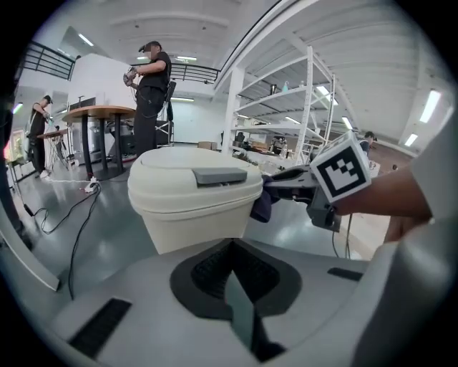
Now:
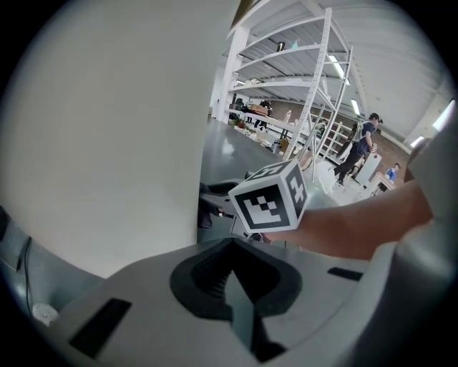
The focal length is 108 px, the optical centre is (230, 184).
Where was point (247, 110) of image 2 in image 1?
[249, 148]
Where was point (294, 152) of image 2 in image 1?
hidden
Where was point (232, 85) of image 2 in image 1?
[234, 124]
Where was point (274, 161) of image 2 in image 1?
hidden
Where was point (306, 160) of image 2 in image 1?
hidden
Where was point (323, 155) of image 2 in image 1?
hidden
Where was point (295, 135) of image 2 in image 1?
hidden
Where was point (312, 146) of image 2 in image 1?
hidden
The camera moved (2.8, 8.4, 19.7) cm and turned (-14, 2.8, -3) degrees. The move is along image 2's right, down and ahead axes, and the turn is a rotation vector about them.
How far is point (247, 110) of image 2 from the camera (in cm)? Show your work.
In image 1: (249, 148)
Lens distortion: too large to triangulate
Estimated depth ≈ 148.0 cm
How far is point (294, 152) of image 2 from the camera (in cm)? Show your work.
In image 1: hidden, so can't triangulate
Estimated depth ≈ 106.5 cm
